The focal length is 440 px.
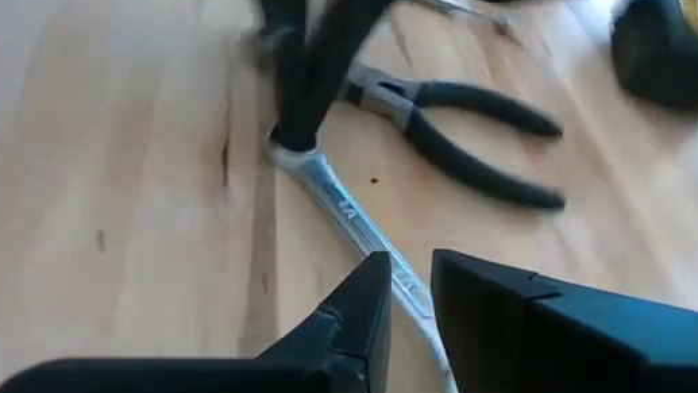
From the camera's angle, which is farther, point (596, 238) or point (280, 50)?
point (596, 238)

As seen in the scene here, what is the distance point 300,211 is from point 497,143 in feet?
0.345

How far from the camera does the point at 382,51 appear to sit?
0.220 metres

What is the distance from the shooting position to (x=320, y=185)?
6.24 inches

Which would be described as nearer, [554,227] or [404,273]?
[404,273]

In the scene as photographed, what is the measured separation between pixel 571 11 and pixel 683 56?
0.107m

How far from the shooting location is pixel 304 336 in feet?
0.210

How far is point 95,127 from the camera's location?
149 mm

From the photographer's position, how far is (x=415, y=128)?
0.610ft

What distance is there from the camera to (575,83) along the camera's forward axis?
0.258m

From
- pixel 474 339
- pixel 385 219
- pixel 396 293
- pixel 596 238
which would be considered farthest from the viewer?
pixel 596 238

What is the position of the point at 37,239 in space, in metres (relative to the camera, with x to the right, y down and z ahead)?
(-0.085, 0.012, 0.123)

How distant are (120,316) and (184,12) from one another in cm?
13.7

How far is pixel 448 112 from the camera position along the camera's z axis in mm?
206

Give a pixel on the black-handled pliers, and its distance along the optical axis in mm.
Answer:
(458, 161), 181 mm

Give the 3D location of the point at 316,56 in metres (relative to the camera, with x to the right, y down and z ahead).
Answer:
(-0.011, -0.050, 0.155)

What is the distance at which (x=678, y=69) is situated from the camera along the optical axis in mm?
236

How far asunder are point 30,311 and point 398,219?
11.1cm
